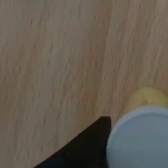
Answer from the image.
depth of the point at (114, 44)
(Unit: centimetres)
Maybe 13.4 cm.

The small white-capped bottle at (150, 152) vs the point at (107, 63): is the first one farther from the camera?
no

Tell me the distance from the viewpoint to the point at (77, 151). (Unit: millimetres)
77 mm or so.

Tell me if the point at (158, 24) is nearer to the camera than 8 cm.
no

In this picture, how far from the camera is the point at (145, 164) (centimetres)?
Approximately 7.4 cm.

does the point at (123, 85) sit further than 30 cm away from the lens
no

